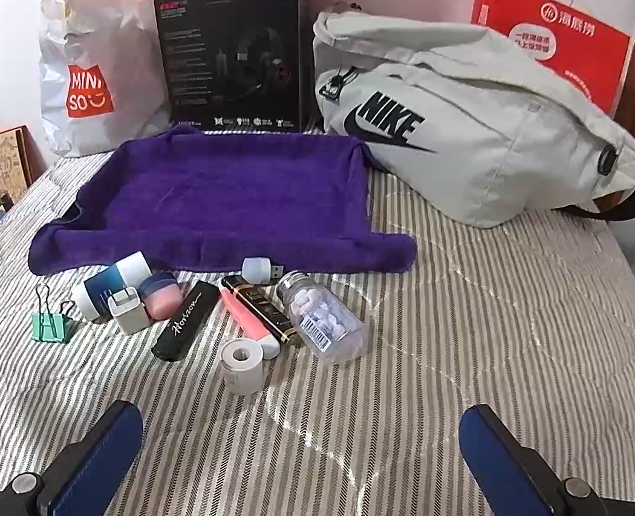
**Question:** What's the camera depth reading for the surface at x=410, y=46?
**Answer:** Approximately 38.8 cm.

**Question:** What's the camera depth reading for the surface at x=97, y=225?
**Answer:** Approximately 38.4 cm.

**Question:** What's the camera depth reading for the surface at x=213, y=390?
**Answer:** Approximately 25.1 cm.

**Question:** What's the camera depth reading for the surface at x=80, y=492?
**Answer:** Approximately 6.0 cm.

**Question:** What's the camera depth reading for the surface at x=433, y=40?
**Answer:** Approximately 37.0 cm.

